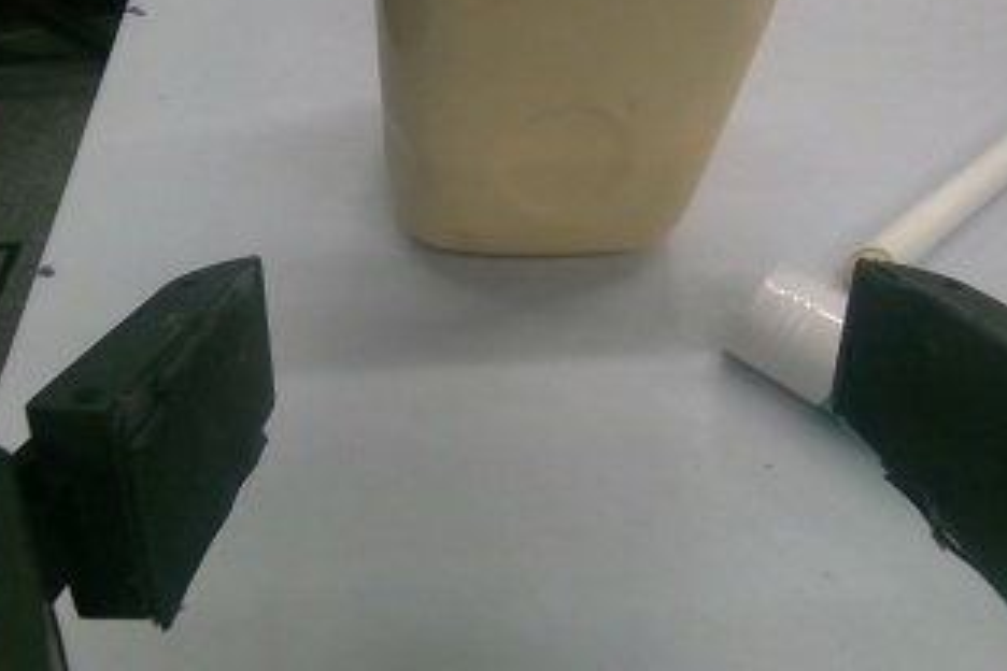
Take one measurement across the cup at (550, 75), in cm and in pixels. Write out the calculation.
Physical size: about 7.7 cm
Endpoints: (382, 75), (743, 75)
Size in pixels = 743 - 382 = 361 px
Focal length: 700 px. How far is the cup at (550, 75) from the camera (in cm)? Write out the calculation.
Distance = focal length * physical size / size in pixels = 700 * 7.7 / 361 = 14.9 cm
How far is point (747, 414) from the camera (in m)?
0.170
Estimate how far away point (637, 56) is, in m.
0.138
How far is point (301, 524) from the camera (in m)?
0.150
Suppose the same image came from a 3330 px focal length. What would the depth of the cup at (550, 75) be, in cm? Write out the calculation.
Distance = focal length * physical size / size in pixels = 3330 * 7.7 / 361 = 71.0 cm
